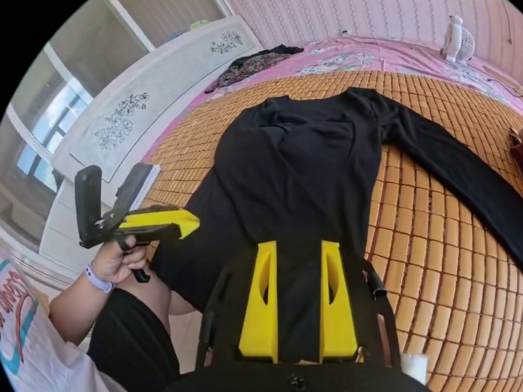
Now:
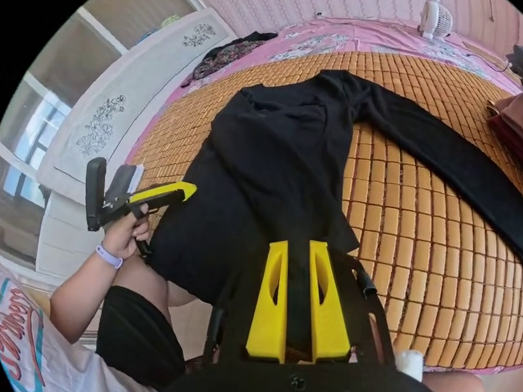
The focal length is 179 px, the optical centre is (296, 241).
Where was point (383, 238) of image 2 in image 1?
[410, 269]
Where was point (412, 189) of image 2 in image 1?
[440, 219]
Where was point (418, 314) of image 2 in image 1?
[440, 351]
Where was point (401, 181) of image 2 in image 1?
[429, 209]
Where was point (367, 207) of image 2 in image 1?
[394, 234]
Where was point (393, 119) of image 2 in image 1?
[421, 143]
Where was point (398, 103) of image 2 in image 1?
[426, 126]
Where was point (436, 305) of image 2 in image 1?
[456, 342]
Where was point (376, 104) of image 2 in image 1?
[404, 126]
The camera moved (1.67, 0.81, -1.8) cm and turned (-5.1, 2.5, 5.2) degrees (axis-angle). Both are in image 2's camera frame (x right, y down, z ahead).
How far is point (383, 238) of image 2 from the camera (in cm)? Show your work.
In image 1: (410, 269)
Lens distortion: too large to triangulate
Depth ≈ 20.8 cm
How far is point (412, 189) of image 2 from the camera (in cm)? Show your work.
In image 1: (440, 219)
Lens distortion: too large to triangulate
Depth ≈ 21.1 cm
